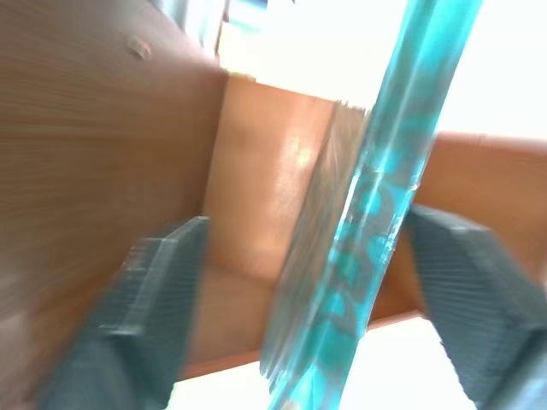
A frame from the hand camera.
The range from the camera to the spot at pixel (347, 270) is 88 mm.
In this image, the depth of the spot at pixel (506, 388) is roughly 63 mm.
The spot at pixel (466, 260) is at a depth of 74 mm.
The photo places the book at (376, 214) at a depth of 85 mm.
